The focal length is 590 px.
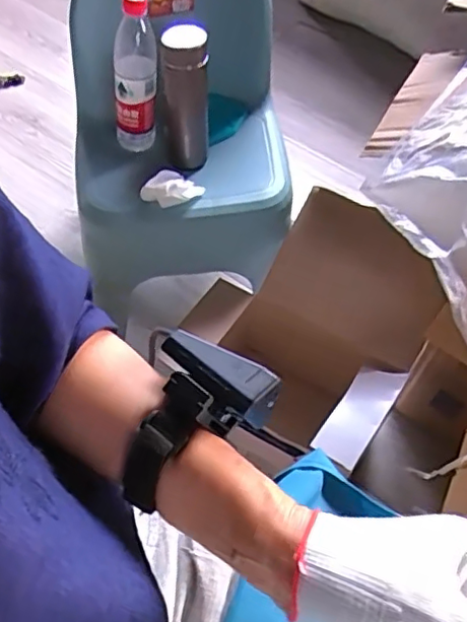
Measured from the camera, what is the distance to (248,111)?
3.301ft

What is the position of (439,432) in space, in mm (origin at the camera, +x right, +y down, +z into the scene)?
(336, 204, 1009)

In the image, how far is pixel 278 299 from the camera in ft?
3.201

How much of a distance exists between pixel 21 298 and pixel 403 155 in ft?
1.802

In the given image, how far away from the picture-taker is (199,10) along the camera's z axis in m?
0.947

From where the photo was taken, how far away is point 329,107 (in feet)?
4.667

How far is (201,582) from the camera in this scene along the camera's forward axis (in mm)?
385

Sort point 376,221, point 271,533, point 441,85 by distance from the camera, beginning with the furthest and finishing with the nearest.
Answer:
point 376,221 > point 441,85 > point 271,533

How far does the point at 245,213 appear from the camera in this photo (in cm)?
88.8

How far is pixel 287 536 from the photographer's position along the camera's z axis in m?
0.285

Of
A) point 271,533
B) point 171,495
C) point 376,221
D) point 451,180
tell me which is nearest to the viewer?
point 271,533

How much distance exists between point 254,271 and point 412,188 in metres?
0.325

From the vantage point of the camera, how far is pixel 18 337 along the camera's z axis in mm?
303

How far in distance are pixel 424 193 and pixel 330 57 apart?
0.982 meters

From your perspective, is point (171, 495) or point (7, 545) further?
point (171, 495)

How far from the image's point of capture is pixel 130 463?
0.332 metres

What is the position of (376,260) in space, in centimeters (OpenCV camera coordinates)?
(19.7, -6.9, 87.2)

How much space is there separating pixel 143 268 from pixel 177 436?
62.2cm

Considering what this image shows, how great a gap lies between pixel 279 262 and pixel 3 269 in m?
0.714

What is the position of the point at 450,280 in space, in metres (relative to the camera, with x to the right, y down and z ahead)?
(0.207, -0.027, 0.604)

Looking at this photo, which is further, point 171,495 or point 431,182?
point 431,182

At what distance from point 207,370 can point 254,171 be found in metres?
0.626

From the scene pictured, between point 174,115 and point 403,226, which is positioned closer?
point 403,226
